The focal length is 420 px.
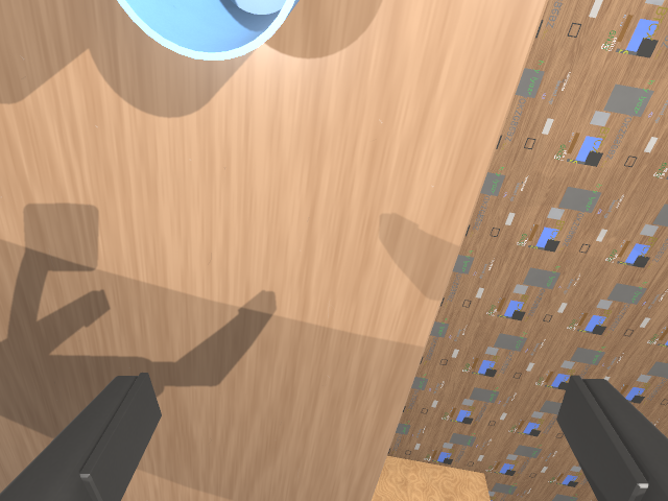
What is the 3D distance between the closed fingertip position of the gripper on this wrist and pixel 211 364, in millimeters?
322

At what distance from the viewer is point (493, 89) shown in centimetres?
25.8

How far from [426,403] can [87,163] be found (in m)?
1.515

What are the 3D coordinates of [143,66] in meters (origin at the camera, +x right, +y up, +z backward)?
(-0.122, 0.118, -0.271)

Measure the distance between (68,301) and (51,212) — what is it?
8.9 cm

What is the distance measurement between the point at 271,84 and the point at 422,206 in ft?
0.427

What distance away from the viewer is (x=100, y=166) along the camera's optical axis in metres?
0.309

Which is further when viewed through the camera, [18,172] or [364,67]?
[18,172]

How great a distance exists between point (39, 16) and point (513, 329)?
1405 millimetres

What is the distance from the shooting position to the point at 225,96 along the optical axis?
0.904 feet

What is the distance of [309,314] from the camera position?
36.0 centimetres

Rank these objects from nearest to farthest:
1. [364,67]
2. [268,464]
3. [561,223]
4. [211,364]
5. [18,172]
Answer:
[364,67], [18,172], [211,364], [268,464], [561,223]

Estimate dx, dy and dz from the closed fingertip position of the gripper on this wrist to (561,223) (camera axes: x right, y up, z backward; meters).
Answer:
(0.625, 0.112, -1.064)

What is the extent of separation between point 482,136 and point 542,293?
117.4cm

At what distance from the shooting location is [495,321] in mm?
1365

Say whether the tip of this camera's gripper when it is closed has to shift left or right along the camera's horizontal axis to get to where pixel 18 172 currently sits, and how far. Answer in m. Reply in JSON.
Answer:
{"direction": "left", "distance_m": 0.243}

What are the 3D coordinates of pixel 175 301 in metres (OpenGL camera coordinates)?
(-0.137, -0.044, -0.366)

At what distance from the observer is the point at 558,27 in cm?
94.5

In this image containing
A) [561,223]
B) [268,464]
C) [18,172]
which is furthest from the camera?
[561,223]

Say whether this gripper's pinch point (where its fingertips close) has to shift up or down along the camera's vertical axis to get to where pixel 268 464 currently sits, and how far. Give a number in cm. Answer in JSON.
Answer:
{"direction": "down", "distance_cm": 20.1}

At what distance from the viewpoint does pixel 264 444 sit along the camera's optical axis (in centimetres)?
45.5

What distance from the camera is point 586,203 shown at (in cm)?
114.0

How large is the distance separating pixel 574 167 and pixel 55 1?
115.4 centimetres

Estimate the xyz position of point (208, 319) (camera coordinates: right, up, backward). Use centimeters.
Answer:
(-11.1, -6.1, -37.4)

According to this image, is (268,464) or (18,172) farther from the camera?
(268,464)

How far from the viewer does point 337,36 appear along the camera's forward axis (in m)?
0.252
